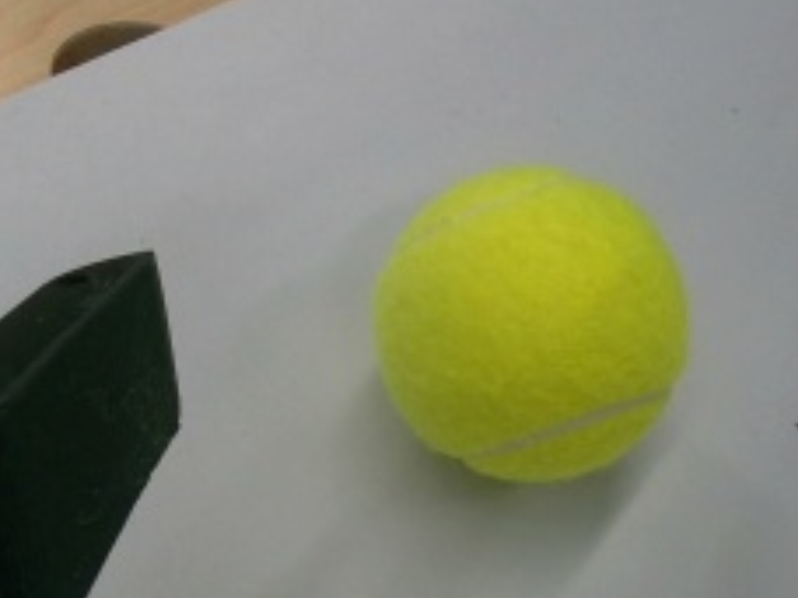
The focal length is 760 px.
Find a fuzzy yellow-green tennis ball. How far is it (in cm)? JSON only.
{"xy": [530, 312], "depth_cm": 13.4}
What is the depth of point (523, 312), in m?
0.134
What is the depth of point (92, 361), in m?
0.079
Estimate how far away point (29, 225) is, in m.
0.199
